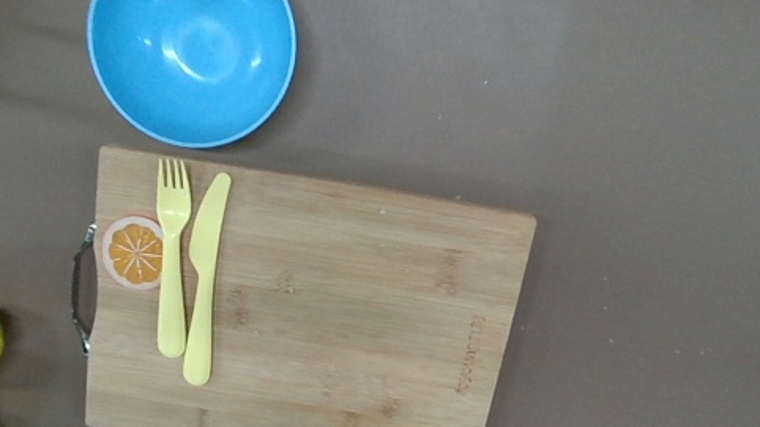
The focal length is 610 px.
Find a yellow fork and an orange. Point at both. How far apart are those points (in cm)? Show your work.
Yellow fork: at (172, 175), depth ≈ 44.8 cm
Orange: at (134, 238), depth ≈ 46.1 cm
Difference across the image ≈ 5.6 cm
Depth difference = 46.1 − 44.8 = 1.3 cm
Distance = √(difference across the image² + depth difference²) = √(5.6² + 1.3²) = 5.7 cm
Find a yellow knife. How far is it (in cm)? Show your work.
Location: (204, 246)
Edges: (192, 383), (214, 176)
Span in the image = √((214 − 192)² + (383 − 176)²) = 208 px
True span ≈ 16.8 cm
Distance from the camera = focal length × true span ÷ span in the image = 610 × 16.8 ÷ 208 = 49.3 cm
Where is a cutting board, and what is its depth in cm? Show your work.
Location: (368, 300)
Edges: (98, 286), (503, 350)
Span in the image = √((503 − 98)² + (350 − 286)²) = 410 px
True span ≈ 32.1 cm
Distance from the camera = focal length × true span ÷ span in the image = 610 × 32.1 ÷ 410 = 47.8 cm
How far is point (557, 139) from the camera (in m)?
0.452
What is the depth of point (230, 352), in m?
0.488
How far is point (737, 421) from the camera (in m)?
0.508
